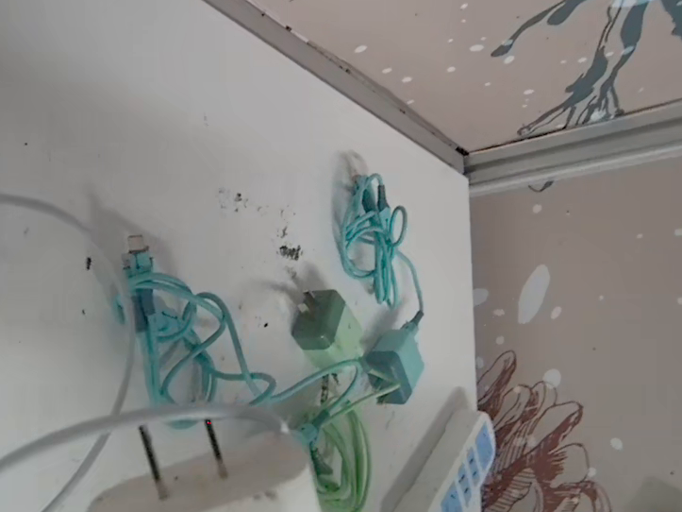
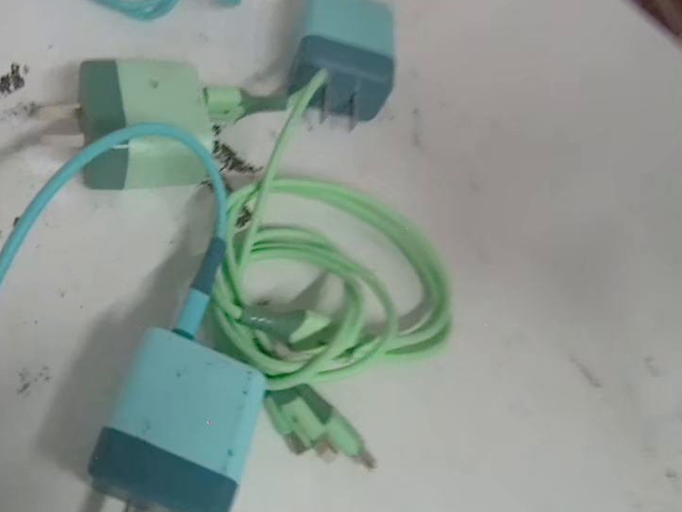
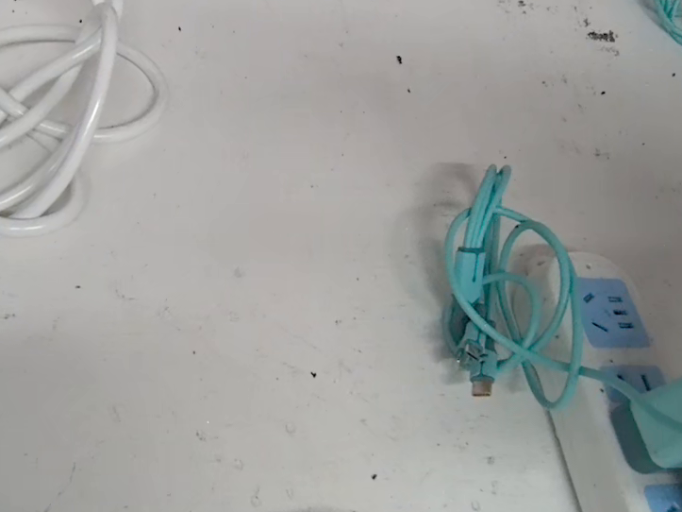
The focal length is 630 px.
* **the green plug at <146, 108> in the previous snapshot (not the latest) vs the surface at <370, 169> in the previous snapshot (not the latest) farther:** the surface at <370, 169> in the previous snapshot (not the latest)
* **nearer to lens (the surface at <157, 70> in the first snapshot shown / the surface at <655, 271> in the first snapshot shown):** the surface at <157, 70> in the first snapshot shown
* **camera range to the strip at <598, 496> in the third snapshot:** 29 cm
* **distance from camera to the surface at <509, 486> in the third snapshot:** 29 cm
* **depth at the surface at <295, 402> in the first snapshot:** 45 cm
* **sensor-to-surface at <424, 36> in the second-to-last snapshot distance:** 34 cm
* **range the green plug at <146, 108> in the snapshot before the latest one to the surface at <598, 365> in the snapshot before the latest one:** 20 cm
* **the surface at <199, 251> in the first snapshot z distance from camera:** 38 cm
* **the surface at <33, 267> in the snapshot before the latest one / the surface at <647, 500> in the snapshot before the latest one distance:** 23 cm
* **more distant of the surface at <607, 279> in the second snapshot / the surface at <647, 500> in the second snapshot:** the surface at <607, 279> in the second snapshot
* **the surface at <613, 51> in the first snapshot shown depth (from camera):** 62 cm
